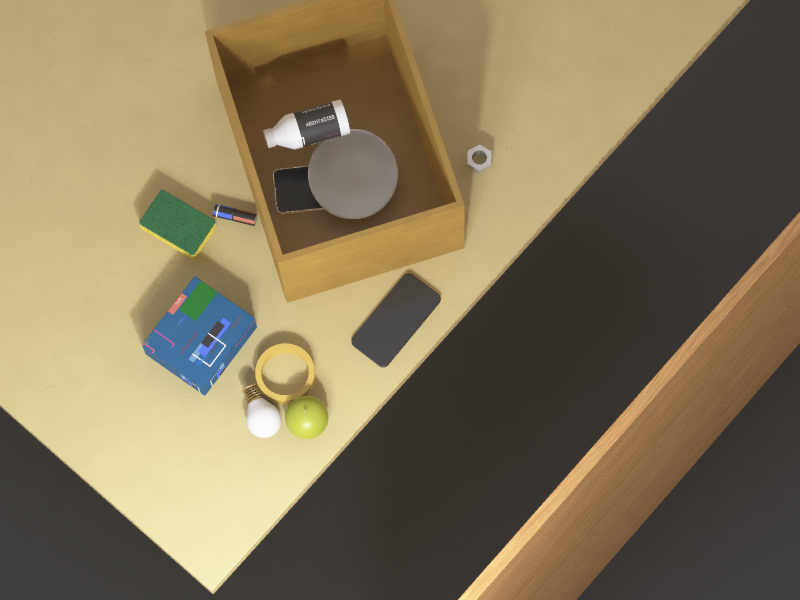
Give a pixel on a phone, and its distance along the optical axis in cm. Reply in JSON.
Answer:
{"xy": [396, 320], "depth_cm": 447.1}

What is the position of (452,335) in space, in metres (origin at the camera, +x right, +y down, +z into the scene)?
(0.102, 0.069, 5.445)

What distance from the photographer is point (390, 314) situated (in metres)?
4.474

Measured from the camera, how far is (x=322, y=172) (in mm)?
4513

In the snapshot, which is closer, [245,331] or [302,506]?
[245,331]

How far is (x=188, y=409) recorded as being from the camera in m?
4.446

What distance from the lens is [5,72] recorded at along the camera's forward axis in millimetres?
4613

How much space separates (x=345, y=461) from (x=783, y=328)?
3.027 ft

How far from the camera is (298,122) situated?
443.8cm

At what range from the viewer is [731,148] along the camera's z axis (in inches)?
218.09

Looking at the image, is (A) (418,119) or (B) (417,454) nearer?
(A) (418,119)

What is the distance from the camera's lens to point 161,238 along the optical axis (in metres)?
4.508

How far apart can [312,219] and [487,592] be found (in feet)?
2.503

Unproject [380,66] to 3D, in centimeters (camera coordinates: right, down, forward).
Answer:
(-3.2, -38.4, 459.9)

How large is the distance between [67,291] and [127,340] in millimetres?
129

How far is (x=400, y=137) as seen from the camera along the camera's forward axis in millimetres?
4563

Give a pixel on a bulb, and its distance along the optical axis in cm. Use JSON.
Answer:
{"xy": [260, 413], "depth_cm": 438.5}

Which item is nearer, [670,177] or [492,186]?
[492,186]

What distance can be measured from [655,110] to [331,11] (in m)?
1.280
